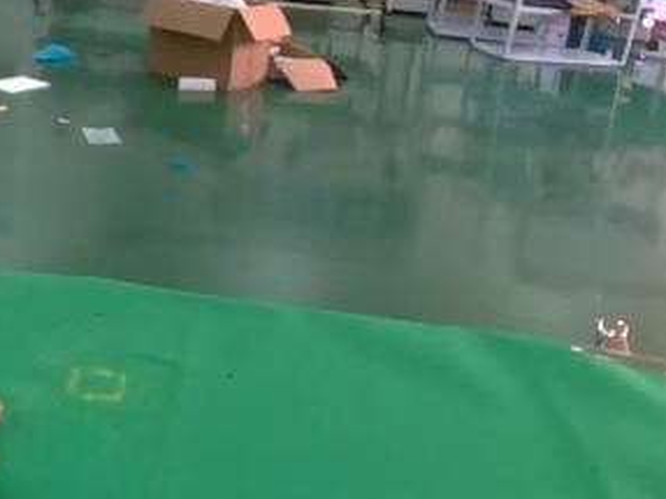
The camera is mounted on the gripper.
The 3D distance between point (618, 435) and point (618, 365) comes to 0.3 feet.
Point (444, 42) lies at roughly 18.7 feet from the camera.
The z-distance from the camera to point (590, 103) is 16.0 feet.
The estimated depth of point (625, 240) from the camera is 10.6 feet.
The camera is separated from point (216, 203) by 10.0 feet.
